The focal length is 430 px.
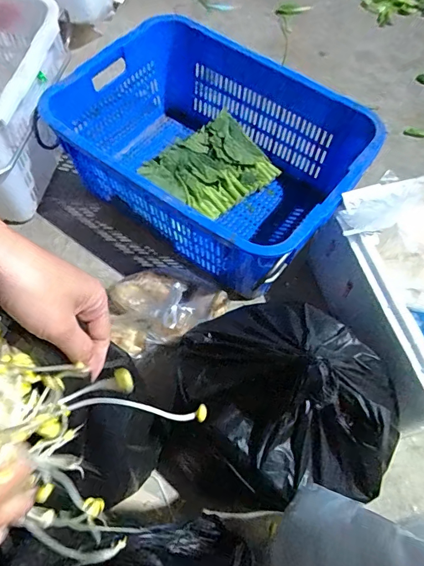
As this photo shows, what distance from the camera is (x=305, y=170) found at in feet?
3.35

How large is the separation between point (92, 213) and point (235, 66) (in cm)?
45.6

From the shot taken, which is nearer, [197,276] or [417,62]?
[197,276]

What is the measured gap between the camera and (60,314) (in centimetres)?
29.6

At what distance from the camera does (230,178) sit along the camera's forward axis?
953 mm

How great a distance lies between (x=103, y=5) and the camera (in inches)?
46.58

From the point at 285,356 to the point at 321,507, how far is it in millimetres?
185

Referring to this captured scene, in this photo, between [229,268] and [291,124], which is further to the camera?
[291,124]

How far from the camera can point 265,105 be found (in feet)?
3.18

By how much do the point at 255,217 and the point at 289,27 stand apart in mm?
716

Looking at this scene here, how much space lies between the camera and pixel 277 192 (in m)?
1.01

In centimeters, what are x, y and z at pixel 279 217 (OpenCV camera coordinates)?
(15.8, -15.4, 100.8)

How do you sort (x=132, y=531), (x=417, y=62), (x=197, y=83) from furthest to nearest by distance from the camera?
(x=417, y=62), (x=197, y=83), (x=132, y=531)

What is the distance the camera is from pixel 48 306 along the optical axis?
28.9 cm

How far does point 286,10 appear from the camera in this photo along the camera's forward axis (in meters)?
1.38

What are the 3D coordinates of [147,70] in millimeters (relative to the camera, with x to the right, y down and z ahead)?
(-153, -504, 1036)

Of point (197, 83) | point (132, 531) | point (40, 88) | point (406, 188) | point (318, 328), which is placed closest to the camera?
point (132, 531)

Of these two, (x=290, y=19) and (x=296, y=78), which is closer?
(x=296, y=78)

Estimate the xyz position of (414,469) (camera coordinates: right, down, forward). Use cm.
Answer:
(36.4, 33.5, 75.2)

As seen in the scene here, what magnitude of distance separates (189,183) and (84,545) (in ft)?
2.40

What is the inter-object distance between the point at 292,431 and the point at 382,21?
4.499 feet

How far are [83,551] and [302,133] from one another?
884 mm

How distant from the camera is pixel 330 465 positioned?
0.56m
